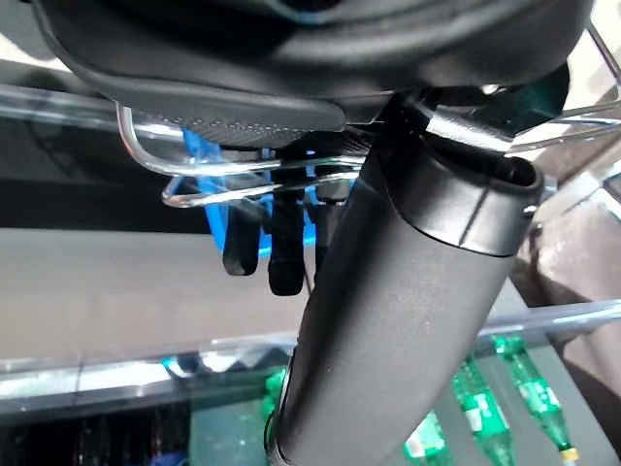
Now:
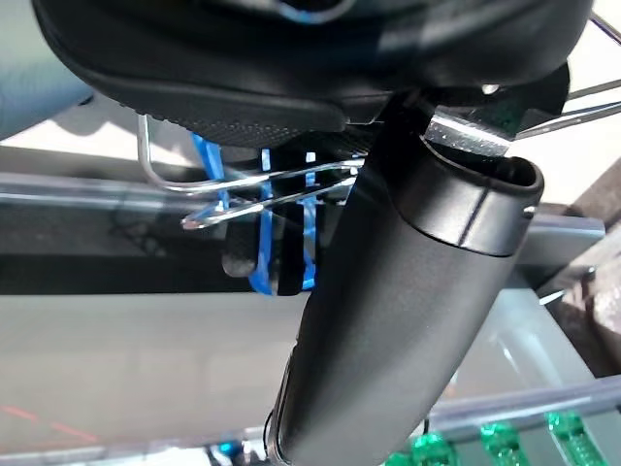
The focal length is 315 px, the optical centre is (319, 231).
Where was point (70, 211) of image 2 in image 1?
[22, 125]
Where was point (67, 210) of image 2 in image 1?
[19, 123]
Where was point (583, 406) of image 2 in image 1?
[527, 331]
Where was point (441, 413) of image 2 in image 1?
hidden
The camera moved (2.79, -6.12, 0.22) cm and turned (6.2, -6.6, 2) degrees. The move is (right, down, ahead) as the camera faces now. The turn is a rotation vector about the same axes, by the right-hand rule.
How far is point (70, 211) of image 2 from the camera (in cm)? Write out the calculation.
Same point in image 1: (22, 125)
Lens distortion: small
Corrected for the turn = (22, 125) rotated by (-6.2, 6.6, -2) degrees = (88, 178)
Shift in y = 178 - 211 = -33 px
Pixels from centre = 178 - 231 = -53 px
Depth = (focal length * move down - pixels from centre * move ahead) / shift = (315 * (-6.12) - (-53) * 0.22) / (-33) = (-1927.8 - (-11.66)) / (-33) = -1916.14 / (-33) = 58.1 cm
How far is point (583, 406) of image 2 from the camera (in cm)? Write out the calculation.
Same point in image 1: (527, 331)
Lens distortion: small
Corrected for the turn = (527, 331) rotated by (-6.2, 6.6, -2) degrees = (599, 372)
Shift in y = 372 - 406 = -34 px
Pixels from centre = 372 - 231 = 141 px
Depth = (focal length * move down - pixels from centre * move ahead) / shift = (315 * (-6.12) - 141 * 0.22) / (-34) = (-1927.8 - 31.02) / (-34) = -1958.82 / (-34) = 57.6 cm
